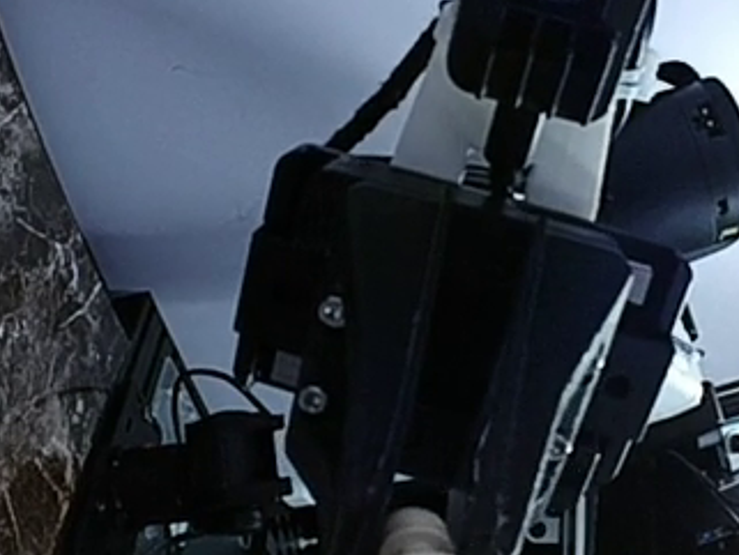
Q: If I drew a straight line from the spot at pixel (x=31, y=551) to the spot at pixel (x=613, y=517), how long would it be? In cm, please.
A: ~57.9 centimeters
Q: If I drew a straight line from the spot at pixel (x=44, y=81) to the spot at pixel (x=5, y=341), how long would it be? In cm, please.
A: ~25.6 centimeters
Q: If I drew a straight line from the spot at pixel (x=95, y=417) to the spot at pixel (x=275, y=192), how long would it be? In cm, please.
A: ~48.9 centimeters
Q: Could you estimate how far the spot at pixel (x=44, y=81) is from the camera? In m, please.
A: ~0.633 meters
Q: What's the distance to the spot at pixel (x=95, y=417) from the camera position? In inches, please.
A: ~23.6 inches
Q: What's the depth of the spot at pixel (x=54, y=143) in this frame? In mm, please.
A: ~665 millimeters
